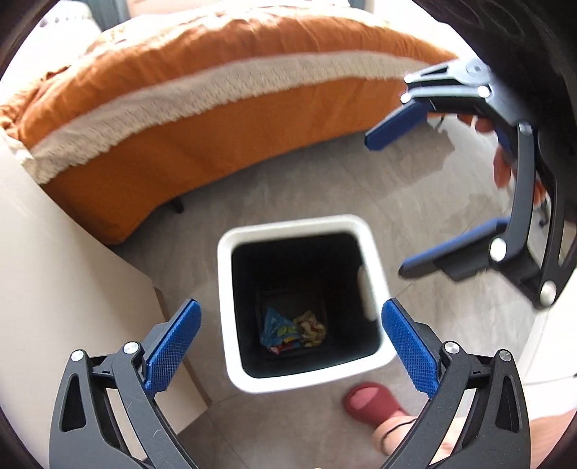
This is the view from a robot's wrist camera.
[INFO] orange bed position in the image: [188, 108]
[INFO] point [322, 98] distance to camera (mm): 464
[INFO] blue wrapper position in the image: [276, 325]
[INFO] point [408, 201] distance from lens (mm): 697
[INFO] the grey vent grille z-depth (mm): not found
